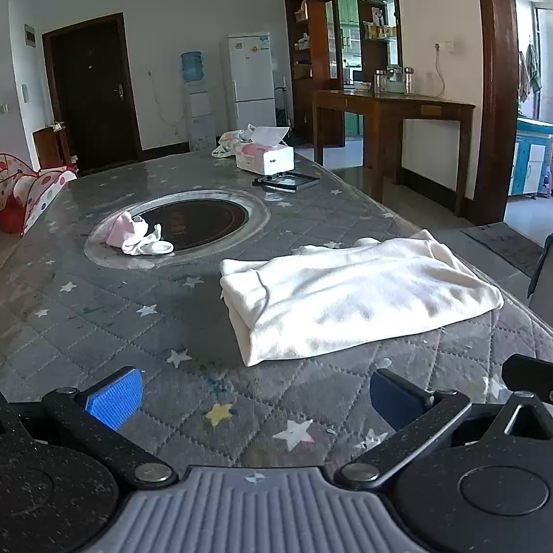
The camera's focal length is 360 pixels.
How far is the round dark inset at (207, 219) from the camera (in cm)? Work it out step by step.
True size ≈ 14.9 cm
Edge pixels: (161, 229), (246, 211)
Size in pixels = √((246 − 161)² + (229 − 211)²) = 87 px
Distance from the camera = focal length × true size / size in pixels = 360 × 14.9 / 87 = 61.7 cm
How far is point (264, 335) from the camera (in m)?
0.275
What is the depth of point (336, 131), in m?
3.845
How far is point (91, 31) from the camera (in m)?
3.212
